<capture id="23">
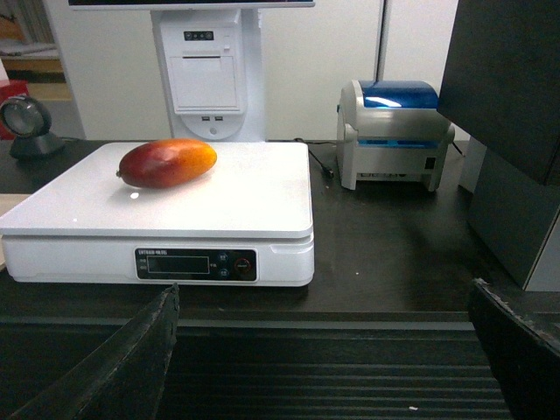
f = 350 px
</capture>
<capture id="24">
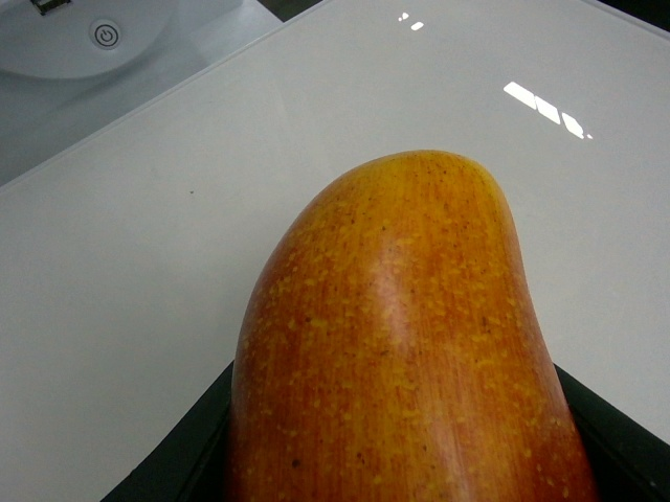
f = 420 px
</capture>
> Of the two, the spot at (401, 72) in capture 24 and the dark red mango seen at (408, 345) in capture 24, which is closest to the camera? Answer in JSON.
{"answer": "dark red mango seen at (408, 345) in capture 24"}
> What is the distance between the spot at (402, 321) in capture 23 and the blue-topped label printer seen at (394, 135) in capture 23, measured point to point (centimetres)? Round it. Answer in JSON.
{"answer_cm": 32}
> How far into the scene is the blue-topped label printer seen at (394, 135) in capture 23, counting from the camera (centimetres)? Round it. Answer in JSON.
{"answer_cm": 58}
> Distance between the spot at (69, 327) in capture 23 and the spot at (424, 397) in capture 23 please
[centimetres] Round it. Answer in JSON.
{"answer_cm": 44}
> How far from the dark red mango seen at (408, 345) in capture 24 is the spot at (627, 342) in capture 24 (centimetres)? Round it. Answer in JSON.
{"answer_cm": 12}
